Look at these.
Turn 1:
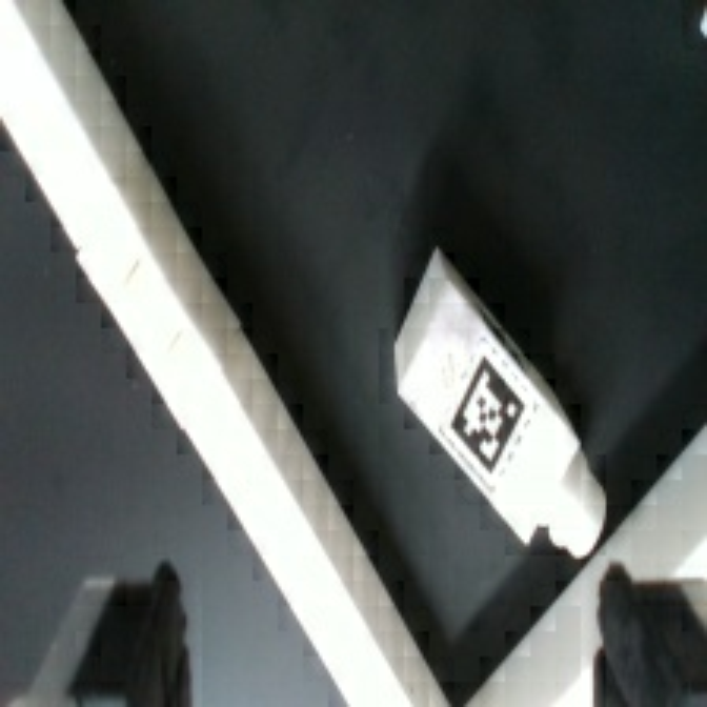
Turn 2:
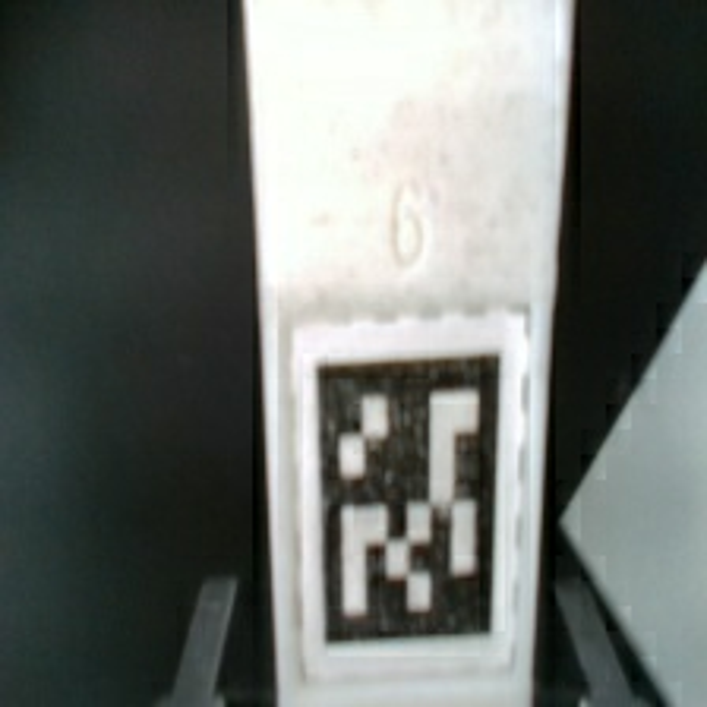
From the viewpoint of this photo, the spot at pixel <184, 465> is 8.7 cm away.
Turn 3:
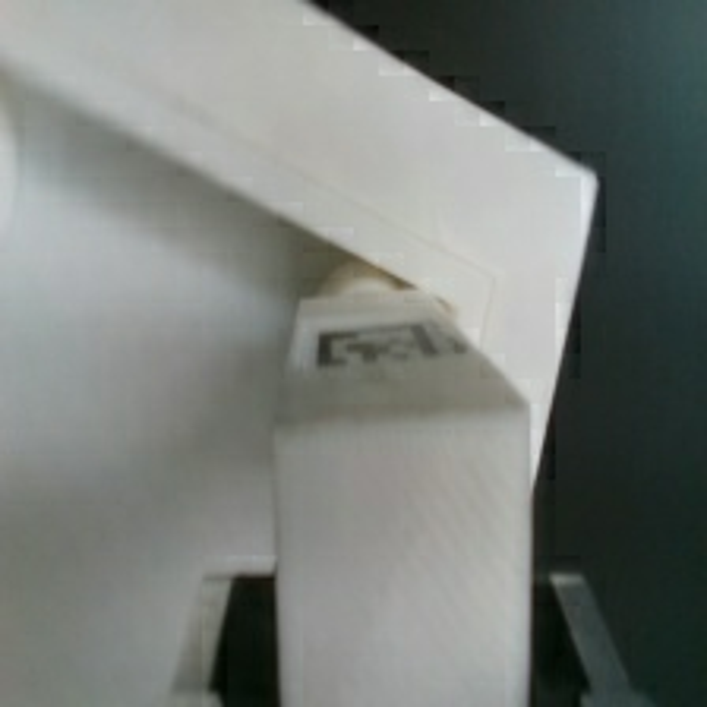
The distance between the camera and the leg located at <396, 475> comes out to 6.0 cm.
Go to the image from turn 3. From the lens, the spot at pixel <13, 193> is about 14.0 cm away.
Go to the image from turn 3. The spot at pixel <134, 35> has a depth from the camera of 11.0 cm.
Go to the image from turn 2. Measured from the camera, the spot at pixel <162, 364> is 8.4 cm away.
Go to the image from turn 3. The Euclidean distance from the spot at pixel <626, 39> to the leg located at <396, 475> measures 12.9 cm.
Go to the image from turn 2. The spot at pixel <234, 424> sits 8.7 cm from the camera.
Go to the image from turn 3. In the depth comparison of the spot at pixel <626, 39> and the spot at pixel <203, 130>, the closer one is the spot at pixel <203, 130>.
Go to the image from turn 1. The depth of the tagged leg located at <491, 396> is 18.8 cm.
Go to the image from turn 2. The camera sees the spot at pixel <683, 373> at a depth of 9.5 cm.
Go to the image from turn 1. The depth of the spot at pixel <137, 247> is 17.6 cm.
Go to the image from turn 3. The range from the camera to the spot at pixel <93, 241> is 14.3 cm.
